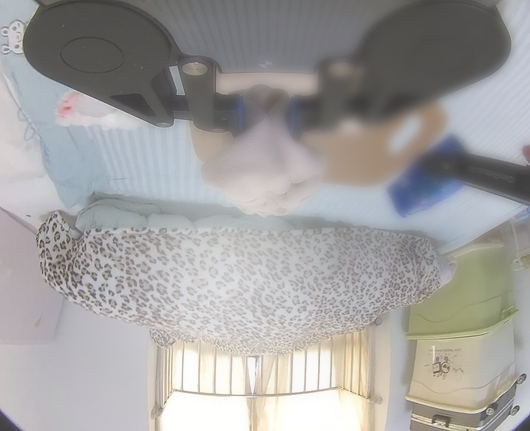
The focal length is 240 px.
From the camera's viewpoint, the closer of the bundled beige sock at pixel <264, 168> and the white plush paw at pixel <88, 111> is the bundled beige sock.
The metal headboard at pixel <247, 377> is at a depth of 1.537m.
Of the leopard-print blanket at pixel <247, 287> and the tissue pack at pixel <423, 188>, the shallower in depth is the tissue pack.
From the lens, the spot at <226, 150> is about 0.106m away.
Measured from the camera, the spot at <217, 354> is 1.574m away.
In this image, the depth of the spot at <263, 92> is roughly 0.114m.
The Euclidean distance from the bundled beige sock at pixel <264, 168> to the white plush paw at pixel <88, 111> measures 0.230m.
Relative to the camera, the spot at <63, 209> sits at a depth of 0.560m.
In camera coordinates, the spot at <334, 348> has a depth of 1.737m.
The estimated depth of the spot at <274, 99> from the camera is 0.114m.
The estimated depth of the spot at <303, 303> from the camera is 0.642m.
